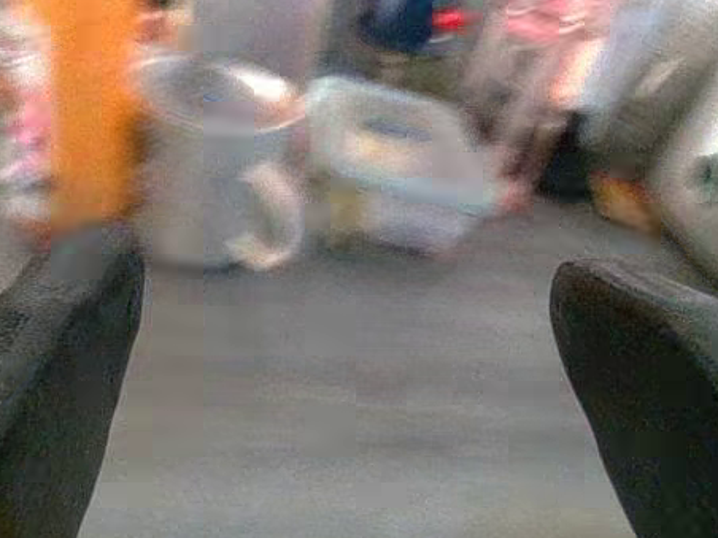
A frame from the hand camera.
Camera-to-pixel (97, 142) range? Answer in mm. Format: JSON
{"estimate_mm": 265}
Estimate depth: pixel (205, 532). Answer in mm. Format: JSON
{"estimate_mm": 214}
which of pixel (88, 292) and pixel (310, 381) does the camera see from farther away
Format: JSON
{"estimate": "pixel (310, 381)"}
Compute the depth of pixel (553, 80) in camera coordinates. Answer in mm. Format: JSON
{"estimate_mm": 451}
